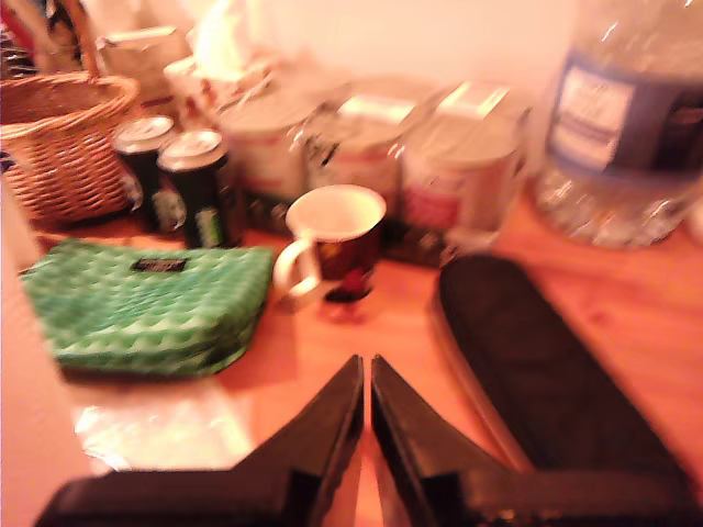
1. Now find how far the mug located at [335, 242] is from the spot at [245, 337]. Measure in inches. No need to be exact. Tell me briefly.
From the spot at [245, 337] to the mug located at [335, 242] it is 4 inches.
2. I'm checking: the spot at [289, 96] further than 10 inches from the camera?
Yep
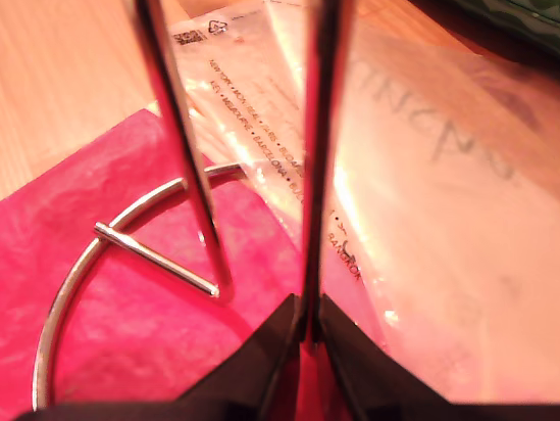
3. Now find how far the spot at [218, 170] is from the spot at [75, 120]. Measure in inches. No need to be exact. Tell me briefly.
From the spot at [75, 120] to the spot at [218, 170] it is 3 inches.
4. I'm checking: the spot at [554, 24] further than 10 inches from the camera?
Nope
